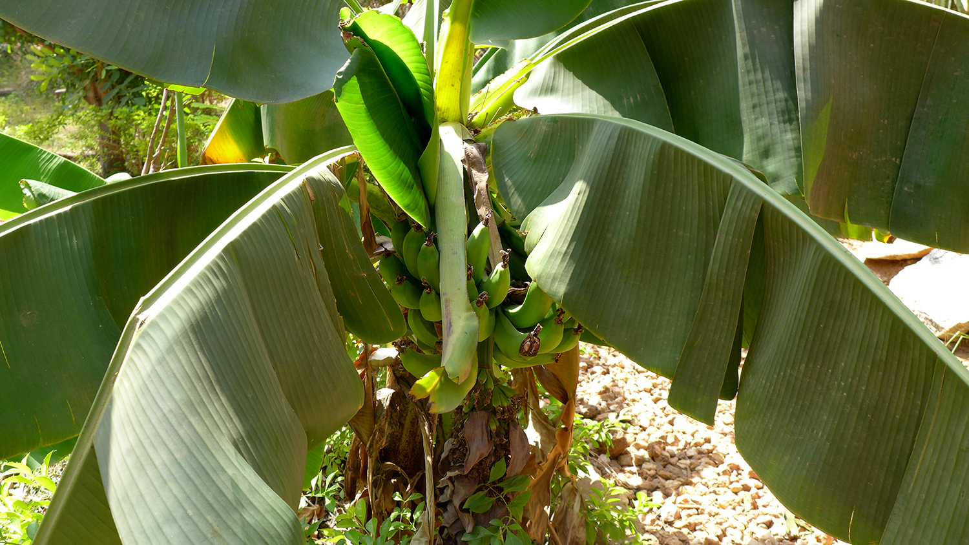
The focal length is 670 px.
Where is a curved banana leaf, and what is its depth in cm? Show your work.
Location: (382, 130)
Endpoints: (351, 56), (422, 225)
Apparent span = sqrt((422 - 351)^2 + (225 - 56)^2) = 183 px
Actual span ≈ 36.1 cm
Distance = focal length * actual span / apparent span = 670 * 36.1 / 183 = 132.2 cm
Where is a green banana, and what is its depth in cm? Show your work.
Location: (478, 250)
Endpoints: (476, 283), (480, 223)
Apparent span = sqrt((480 - 476)^2 + (283 - 223)^2) = 60 px
Actual span ≈ 12.6 cm
Distance = focal length * actual span / apparent span = 670 * 12.6 / 60 = 140.7 cm
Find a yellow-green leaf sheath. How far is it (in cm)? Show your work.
Location: (453, 257)
Endpoints: (448, 123), (459, 382)
Apparent span = sqrt((459 - 448)^2 + (382 - 123)^2) = 259 px
Actual span ≈ 50.4 cm
Distance = focal length * actual span / apparent span = 670 * 50.4 / 259 = 130.4 cm
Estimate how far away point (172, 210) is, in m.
1.49
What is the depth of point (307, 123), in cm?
197.4
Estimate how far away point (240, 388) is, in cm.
104.8
